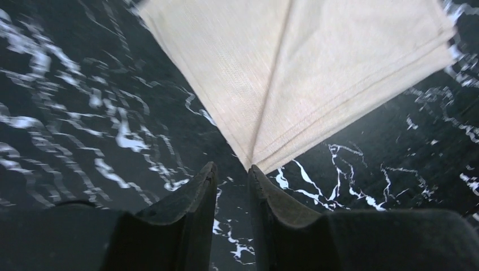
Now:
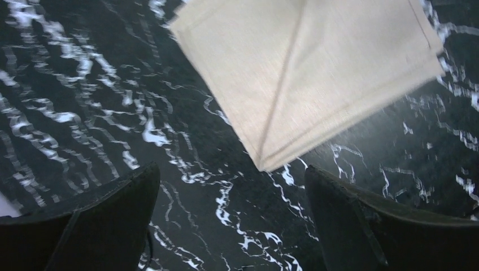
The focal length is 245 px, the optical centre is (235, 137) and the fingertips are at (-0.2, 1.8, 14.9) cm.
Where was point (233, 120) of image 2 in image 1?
[219, 120]
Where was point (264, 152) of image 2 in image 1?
[255, 156]
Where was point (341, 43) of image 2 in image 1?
[340, 29]
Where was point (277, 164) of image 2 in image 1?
[270, 167]
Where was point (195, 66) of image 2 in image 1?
[173, 59]
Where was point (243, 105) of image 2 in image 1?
[230, 103]
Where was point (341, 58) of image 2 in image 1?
[340, 46]
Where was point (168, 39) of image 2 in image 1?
[138, 27]
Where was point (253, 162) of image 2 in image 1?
[243, 166]
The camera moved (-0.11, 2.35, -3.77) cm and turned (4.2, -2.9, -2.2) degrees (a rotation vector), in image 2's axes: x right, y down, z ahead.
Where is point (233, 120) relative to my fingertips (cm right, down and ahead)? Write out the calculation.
In image 1: (219, 120)
Lens distortion: small
Corrected for the turn = (219, 120) rotated by (-4.2, 2.9, 2.2) degrees = (232, 138)
Shift in y = 138 − 120 = 18 px
Pixels from centre = 138 − 137 = 1 px
Depth = (focal length × move down − pixels from centre × move ahead) / shift = (245 × 2.35 − 1 × (-3.77)) / 18 = (575.75 − (-3.77)) / 18 = 579.52 / 18 = 32.2 cm
Right of the camera = (x − centre x) × depth / focal length = (233 − 235) × 32.2 / 245 = -0.3 cm
Down from the camera = (y − centre y) × depth / focal length = (120 − 137) × 32.2 / 245 = -2.2 cm
Offset = (right, down, depth) − fingertips = (-0.3, -2.2, 32.2) − (-0.2, 1.8, 14.9) = (-0.1, -4.0, 17.3) cm
Between the fingers? no
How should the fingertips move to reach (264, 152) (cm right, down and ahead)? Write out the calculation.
In image 1: (255, 156)
Lens distortion: small
Corrected for the turn = (255, 156) rotated by (-4.2, 2.9, 2.2) degrees = (267, 175)
Shift in y = 175 − 152 = 23 px
Pixels from centre = 175 − 137 = 38 px
Depth = (focal length × move down − pixels from centre × move ahead) / shift = (245 × 2.35 − 38 × (-3.77)) / 23 = (575.75 − (-143.26)) / 23 = 719.01 / 23 = 31.3 cm
Right of the camera = (x − centre x) × depth / focal length = (264 − 235) × 31.3 / 245 = 3.7 cm
Down from the camera = (y − centre y) × depth / focal length = (152 − 137) × 31.3 / 245 = 1.9 cm
Offset = (right, down, depth) − fingertips = (3.7, 1.9, 31.3) − (-0.2, 1.8, 14.9) = (3.9, 0.1, 16.4) cm
Between the fingers? no
